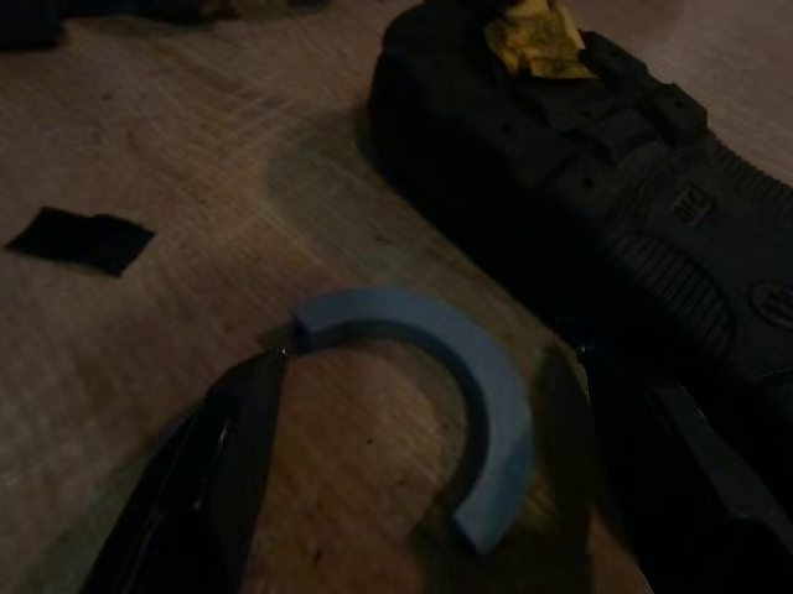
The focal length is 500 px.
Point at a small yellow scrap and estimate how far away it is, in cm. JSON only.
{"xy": [538, 37], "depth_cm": 14.9}
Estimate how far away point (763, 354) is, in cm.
9.9
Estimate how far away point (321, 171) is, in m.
0.155
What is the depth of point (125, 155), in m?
0.149
